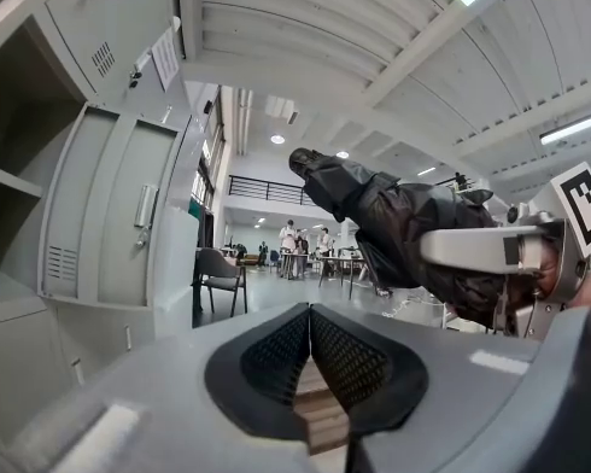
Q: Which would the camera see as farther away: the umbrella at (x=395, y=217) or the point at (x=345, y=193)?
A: The point at (x=345, y=193)
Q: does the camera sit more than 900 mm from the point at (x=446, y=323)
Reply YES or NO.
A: YES
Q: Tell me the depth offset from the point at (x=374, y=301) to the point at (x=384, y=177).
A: -2838 mm
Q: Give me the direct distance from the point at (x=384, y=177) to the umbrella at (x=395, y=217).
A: 48 mm
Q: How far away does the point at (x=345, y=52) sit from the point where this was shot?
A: 1164 mm
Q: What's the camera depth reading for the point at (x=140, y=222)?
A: 329 mm
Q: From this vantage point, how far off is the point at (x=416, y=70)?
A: 1170 mm
